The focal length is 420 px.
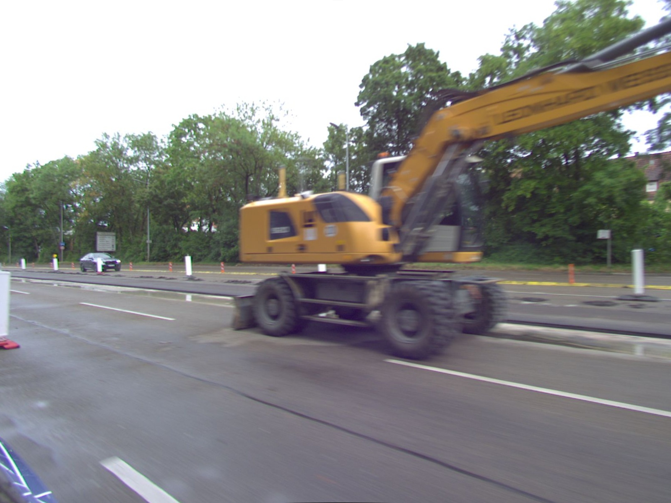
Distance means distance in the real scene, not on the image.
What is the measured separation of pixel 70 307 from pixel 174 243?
37145 mm

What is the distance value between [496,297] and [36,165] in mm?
81253

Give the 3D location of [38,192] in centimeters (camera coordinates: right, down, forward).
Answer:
(-4254, -828, 6062)

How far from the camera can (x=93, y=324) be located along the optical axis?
30.5ft

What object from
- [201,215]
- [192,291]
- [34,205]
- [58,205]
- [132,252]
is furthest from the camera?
[58,205]

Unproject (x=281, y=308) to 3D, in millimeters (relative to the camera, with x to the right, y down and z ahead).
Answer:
(-905, 951, 7145)

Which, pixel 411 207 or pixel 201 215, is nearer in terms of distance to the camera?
pixel 411 207

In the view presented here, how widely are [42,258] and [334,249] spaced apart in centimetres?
8876

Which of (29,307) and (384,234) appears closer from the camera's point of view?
(384,234)

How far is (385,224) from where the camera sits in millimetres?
6514

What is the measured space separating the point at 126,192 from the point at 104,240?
8.92 meters

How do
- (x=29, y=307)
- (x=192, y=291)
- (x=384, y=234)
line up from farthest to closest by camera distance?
(x=192, y=291) → (x=29, y=307) → (x=384, y=234)

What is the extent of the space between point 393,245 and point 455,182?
54.4 inches

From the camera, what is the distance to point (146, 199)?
4490cm

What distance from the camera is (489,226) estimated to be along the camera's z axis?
744 cm

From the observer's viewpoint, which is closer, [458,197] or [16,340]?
[458,197]

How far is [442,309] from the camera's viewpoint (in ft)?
17.4

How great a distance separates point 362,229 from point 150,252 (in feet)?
169

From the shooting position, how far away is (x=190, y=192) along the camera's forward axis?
1964 inches

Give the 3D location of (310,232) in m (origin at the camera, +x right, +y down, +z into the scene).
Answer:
(-0.41, -0.31, 6.84)

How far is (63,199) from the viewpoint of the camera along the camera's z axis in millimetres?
59170

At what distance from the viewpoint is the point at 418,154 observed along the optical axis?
6621 millimetres

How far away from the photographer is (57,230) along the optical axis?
7273cm
